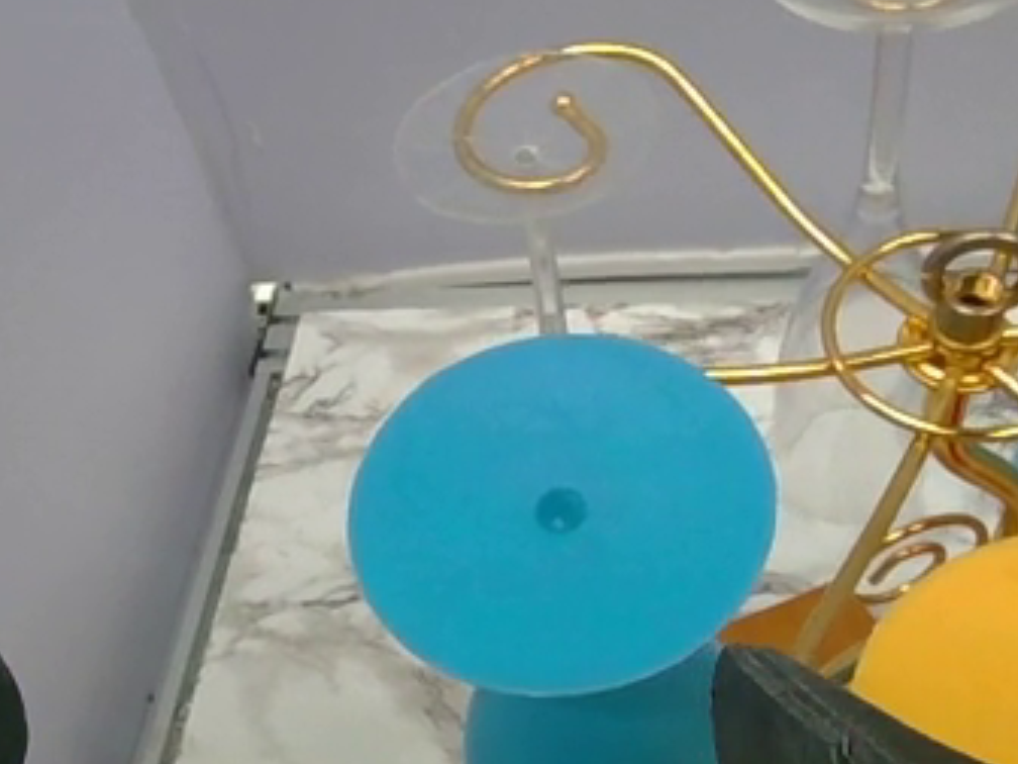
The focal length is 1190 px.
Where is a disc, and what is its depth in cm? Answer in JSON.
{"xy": [565, 501], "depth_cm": 21.5}
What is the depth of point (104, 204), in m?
0.605
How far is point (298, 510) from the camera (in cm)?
66.3
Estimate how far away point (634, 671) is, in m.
0.189
